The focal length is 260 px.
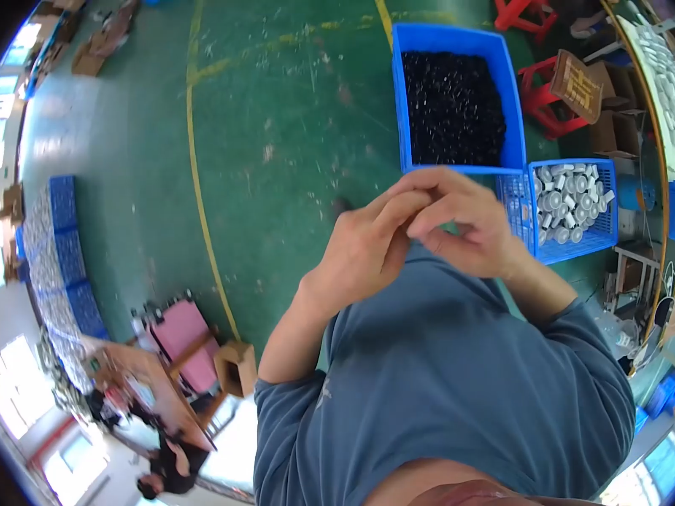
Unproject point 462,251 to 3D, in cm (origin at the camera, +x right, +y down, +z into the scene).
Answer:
(10.7, -0.1, 20.5)

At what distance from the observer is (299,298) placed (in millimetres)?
294

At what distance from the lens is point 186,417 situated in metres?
1.125

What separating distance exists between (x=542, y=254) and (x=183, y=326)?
253.6 cm

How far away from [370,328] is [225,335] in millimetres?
1851

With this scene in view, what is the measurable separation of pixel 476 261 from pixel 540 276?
0.122 meters

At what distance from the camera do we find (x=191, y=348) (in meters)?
1.549

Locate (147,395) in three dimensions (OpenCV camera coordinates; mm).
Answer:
(-1214, 892, 1126)

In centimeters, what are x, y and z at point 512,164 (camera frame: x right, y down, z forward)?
(80.0, -41.0, 95.3)

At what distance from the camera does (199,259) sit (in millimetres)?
1751

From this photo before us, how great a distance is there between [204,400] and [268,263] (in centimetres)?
144.8

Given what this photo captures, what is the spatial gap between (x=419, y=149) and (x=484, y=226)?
112.5cm

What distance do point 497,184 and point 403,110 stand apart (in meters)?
0.762

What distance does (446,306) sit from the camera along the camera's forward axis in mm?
313

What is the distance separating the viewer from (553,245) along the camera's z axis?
1079 mm

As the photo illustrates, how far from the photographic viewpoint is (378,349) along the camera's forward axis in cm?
28.8

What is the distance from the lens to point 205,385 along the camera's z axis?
1.519 metres

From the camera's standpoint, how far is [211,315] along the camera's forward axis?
1836 millimetres
